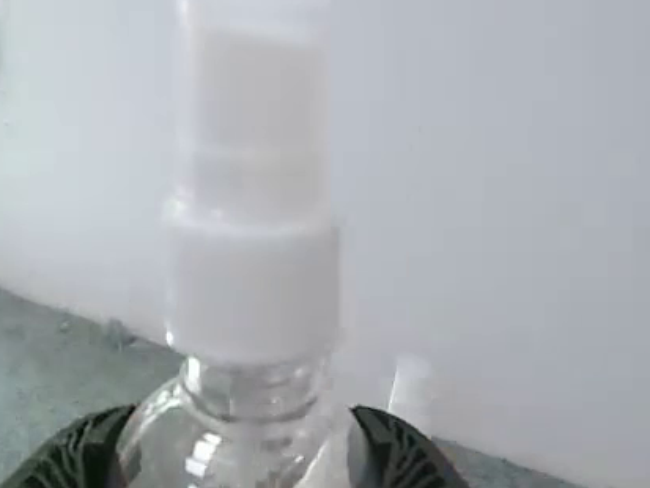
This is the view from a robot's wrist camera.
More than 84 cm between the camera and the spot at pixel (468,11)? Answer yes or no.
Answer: no
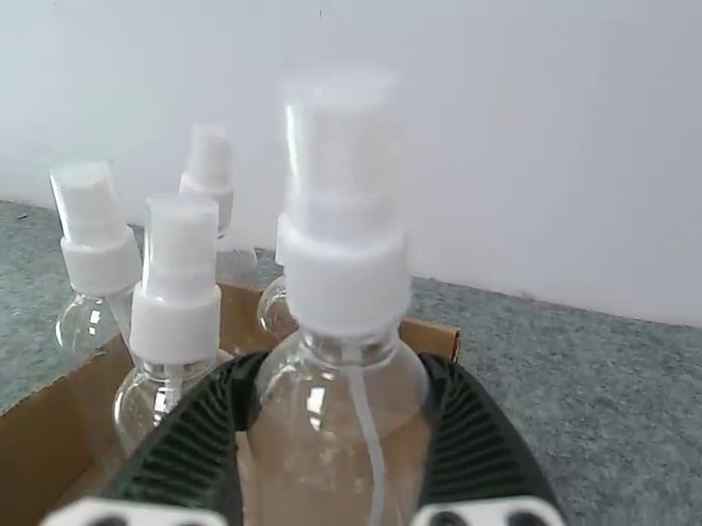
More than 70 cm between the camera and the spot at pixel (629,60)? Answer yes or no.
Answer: no
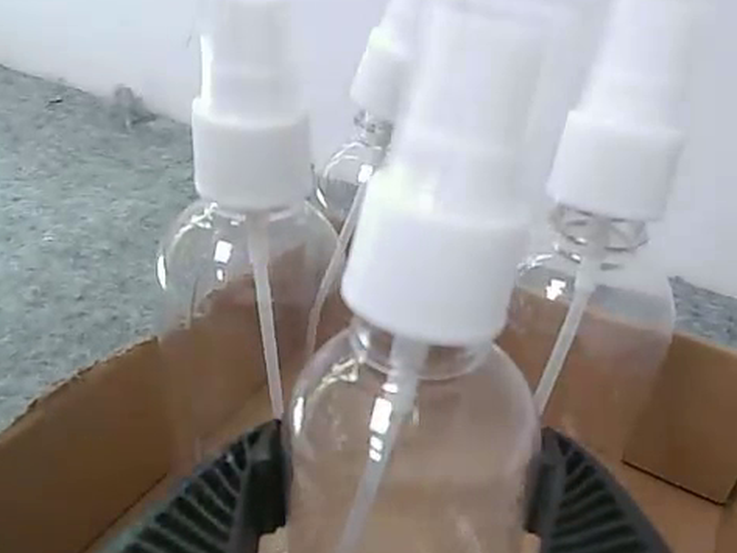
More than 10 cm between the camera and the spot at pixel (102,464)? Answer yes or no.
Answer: yes
